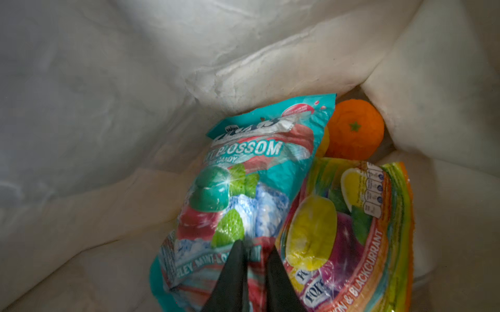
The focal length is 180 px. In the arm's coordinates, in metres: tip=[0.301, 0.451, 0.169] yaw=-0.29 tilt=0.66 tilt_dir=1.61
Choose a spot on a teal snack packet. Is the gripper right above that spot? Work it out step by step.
Teal snack packet: pixel (243, 173)
Spot straight below the gripper: (251, 250)
Offset right in the image ≈ -0.006 m
Offset up in the image ≈ 0.039 m
Image right, in the arm's axes = (cos(yaw), sin(yaw)) = (cos(-0.29), sin(-0.29)) = (0.958, -0.286)
Image up, in the arm's axes = (-sin(yaw), cos(yaw)) = (0.286, 0.958)
Move = offset right × image right + offset up × image up = -0.006 × (0.958, -0.286) + 0.039 × (0.286, 0.958) = (0.005, 0.039) m
Goal = tip + move = (0.301, 0.451) + (0.005, 0.039) = (0.306, 0.490) m
Distance to move = √(0.005² + 0.039²) = 0.039 m
Lined up (within 0.02 m)? 0.039 ≥ 0.02, so no
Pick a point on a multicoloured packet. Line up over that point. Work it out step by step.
Multicoloured packet: pixel (346, 229)
Spot straight below the gripper: (251, 250)
Offset right in the image ≈ 0.058 m
Offset up in the image ≈ 0.002 m
Image right, in the arm's axes = (cos(yaw), sin(yaw)) = (cos(-0.29), sin(-0.29)) = (0.958, -0.286)
Image up, in the arm's axes = (-sin(yaw), cos(yaw)) = (0.286, 0.958)
Move = offset right × image right + offset up × image up = 0.058 × (0.958, -0.286) + 0.002 × (0.286, 0.958) = (0.056, -0.015) m
Goal = tip + move = (0.301, 0.451) + (0.056, -0.015) = (0.357, 0.436) m
Distance to move = √(0.056² + (-0.015)²) = 0.058 m
Lined up before moving (within 0.02 m)? 0.058 ≥ 0.02, so no
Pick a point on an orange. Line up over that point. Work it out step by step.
Orange: pixel (354, 129)
Spot straight below the gripper: (251, 250)
Offset right in the image ≈ 0.085 m
Offset up in the image ≈ 0.082 m
Image right, in the arm's axes = (cos(yaw), sin(yaw)) = (cos(-0.29), sin(-0.29)) = (0.958, -0.286)
Image up, in the arm's axes = (-sin(yaw), cos(yaw)) = (0.286, 0.958)
Move = offset right × image right + offset up × image up = 0.085 × (0.958, -0.286) + 0.082 × (0.286, 0.958) = (0.105, 0.054) m
Goal = tip + move = (0.301, 0.451) + (0.105, 0.054) = (0.406, 0.505) m
Distance to move = √(0.105² + 0.054²) = 0.118 m
Lined up before moving (within 0.02 m)? 0.118 ≥ 0.02, so no
